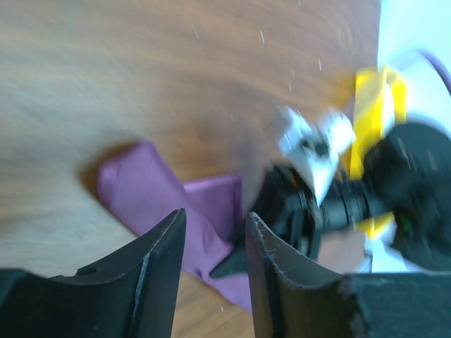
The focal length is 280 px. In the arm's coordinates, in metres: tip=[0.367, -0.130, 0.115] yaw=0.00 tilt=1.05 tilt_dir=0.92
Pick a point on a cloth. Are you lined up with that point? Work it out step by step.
Cloth: pixel (139, 189)
Where the gripper would land if it went straight down: (126, 194)
Offset right in the image ≈ 0.011 m
Offset up in the image ≈ 0.002 m
Image right, in the arm's axes = (cos(yaw), sin(yaw)) = (cos(0.00), sin(0.00)) = (1.000, 0.000)
Image up, in the arm's axes = (-sin(yaw), cos(yaw)) = (0.000, 1.000)
Move = offset right · image right + offset up · image up = 0.011 · (1.000, 0.000) + 0.002 · (0.000, 1.000) = (0.011, 0.002) m
Target = tip + move = (0.367, -0.130) + (0.011, 0.002) = (0.378, -0.128) m
Distance to move = √(0.011² + 0.002²) = 0.011 m
Lined up (within 0.02 m)? 0.011 < 0.02, so yes
